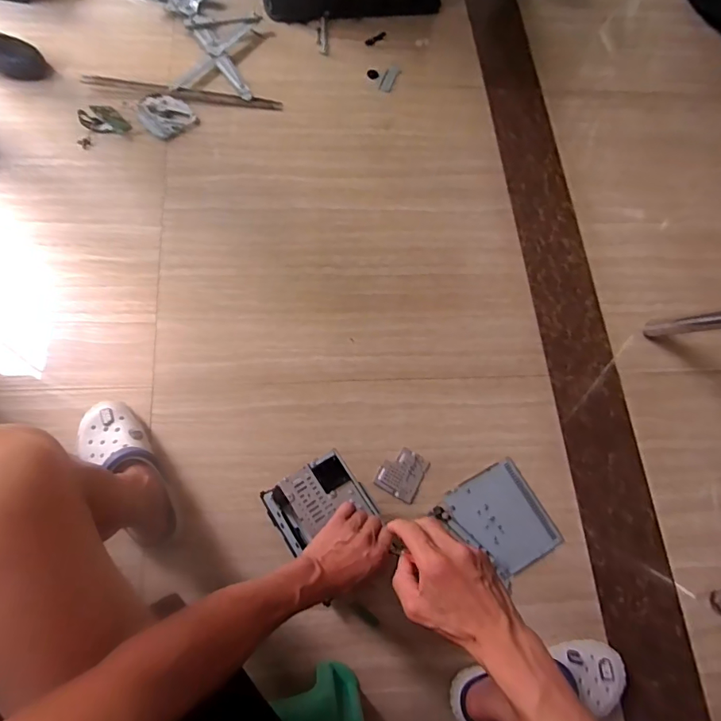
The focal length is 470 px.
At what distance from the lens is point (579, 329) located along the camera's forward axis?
41.60 inches

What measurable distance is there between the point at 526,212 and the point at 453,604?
0.93 m

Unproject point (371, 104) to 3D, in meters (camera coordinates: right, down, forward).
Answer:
(0.017, -0.621, 1.220)

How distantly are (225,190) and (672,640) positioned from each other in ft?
3.95

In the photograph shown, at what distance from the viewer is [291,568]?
20.06 inches

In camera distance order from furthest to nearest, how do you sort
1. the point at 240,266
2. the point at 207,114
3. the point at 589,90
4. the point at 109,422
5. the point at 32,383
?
1. the point at 589,90
2. the point at 207,114
3. the point at 240,266
4. the point at 32,383
5. the point at 109,422

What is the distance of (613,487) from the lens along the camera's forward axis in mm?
880

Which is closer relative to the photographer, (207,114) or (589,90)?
(207,114)

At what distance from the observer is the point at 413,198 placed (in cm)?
112.2

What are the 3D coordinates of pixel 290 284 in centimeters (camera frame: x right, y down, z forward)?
(-15.9, -15.9, 102.4)

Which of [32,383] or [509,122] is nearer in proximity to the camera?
[32,383]

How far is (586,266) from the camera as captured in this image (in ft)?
3.52

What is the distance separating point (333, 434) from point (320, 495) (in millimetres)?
240

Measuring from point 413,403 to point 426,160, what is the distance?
2.027 feet

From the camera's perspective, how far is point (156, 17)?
1.20 m

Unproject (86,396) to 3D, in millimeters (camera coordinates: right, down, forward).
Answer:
(-513, 69, 821)

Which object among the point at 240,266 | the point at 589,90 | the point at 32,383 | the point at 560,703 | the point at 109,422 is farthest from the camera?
the point at 589,90

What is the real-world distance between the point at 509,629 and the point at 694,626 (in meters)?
0.63

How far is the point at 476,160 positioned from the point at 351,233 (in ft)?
1.13

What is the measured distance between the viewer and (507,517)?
83.5 centimetres

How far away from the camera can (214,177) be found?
104.9cm

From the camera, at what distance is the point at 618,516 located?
2.810 ft

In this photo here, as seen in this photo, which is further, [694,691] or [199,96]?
[199,96]
